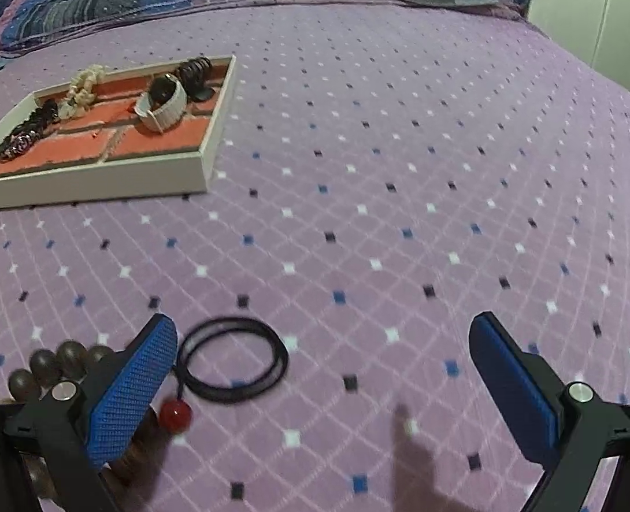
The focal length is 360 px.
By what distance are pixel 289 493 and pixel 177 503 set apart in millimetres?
50

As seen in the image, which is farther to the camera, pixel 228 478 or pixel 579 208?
pixel 579 208

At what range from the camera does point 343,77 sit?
1.391 ft

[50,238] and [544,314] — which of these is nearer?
[544,314]

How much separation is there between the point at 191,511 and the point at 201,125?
330mm

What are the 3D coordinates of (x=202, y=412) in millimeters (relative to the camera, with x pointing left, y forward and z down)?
(53, 153, 76)

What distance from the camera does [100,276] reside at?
204 mm

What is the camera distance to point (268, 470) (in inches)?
5.35

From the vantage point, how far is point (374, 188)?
0.270m

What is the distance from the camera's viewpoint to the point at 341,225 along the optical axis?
9.50 inches

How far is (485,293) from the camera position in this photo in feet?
0.657

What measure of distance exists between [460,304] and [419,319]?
0.028 meters

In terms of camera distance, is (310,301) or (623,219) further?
(623,219)

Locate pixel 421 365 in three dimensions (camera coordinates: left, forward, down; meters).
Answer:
(-0.053, 0.171, 0.057)

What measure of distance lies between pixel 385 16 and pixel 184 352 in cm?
88.1

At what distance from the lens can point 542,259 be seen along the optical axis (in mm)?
217

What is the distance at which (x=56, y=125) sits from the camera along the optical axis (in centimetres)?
35.3

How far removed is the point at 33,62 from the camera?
2.057 ft

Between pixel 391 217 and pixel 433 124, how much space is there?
15.9cm

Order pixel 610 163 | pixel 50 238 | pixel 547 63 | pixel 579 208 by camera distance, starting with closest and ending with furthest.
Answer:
1. pixel 50 238
2. pixel 579 208
3. pixel 610 163
4. pixel 547 63

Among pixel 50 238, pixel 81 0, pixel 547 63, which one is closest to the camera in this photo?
pixel 50 238

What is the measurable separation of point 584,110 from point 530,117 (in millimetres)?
157

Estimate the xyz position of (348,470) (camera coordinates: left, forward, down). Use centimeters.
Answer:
(-1.4, 13.6, 9.5)
